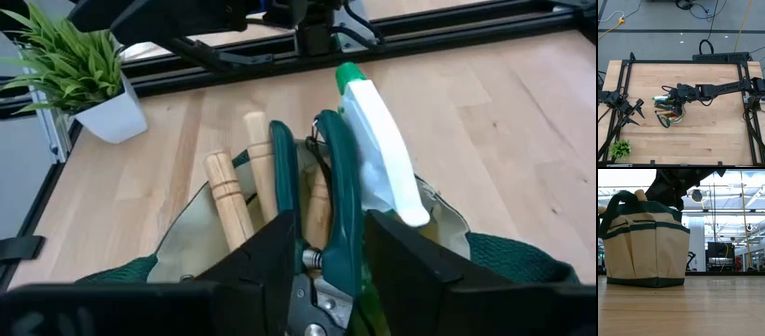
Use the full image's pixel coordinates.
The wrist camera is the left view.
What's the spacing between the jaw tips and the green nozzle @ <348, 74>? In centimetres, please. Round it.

9 centimetres

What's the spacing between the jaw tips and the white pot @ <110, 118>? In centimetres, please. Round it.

37 centimetres

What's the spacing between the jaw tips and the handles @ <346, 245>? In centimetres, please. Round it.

4 centimetres

